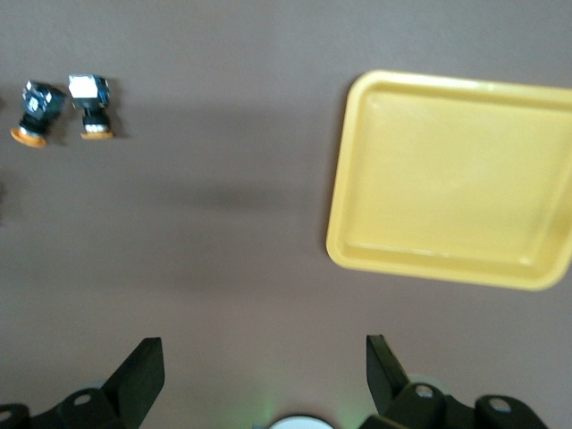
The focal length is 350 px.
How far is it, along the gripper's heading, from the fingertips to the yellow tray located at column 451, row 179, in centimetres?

~30.9 centimetres

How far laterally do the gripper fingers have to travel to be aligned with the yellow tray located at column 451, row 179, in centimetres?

right by 23.4 centimetres

